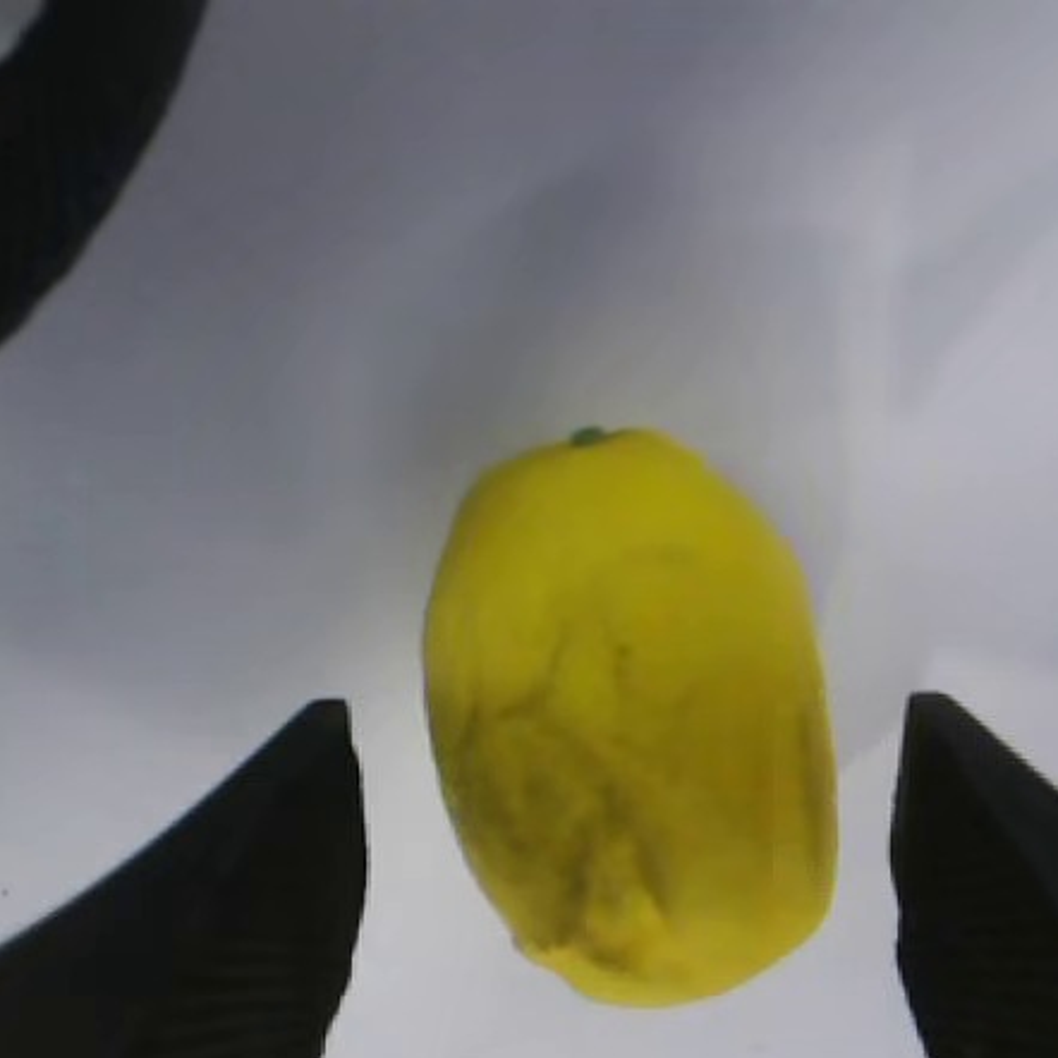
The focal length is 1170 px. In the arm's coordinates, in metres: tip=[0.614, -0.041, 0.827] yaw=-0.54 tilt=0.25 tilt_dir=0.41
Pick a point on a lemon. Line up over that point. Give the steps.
Lemon: at (628, 647)
Going straight down, the gripper lands at: (619, 761)
Gap right in the picture ~ 0.002 m
Gap up in the picture ~ 0.013 m
Picture right, in the arm's axes = (cos(yaw), sin(yaw)) = (cos(-0.54), sin(-0.54)) = (0.858, -0.514)
Picture up, in the arm's axes = (-sin(yaw), cos(yaw)) = (0.514, 0.858)
Move = gap right * picture right + gap up * picture up = 0.002 * (0.858, -0.514) + 0.013 * (0.514, 0.858) = (0.008, 0.010) m
New position = tip + move = (0.614, -0.041) + (0.008, 0.010) = (0.622, -0.031) m
Distance to move = sqrt(0.008**2 + 0.010**2) = 0.013 m
Already lined up (within 0.02 m)? 0.013 < 0.02, so yes
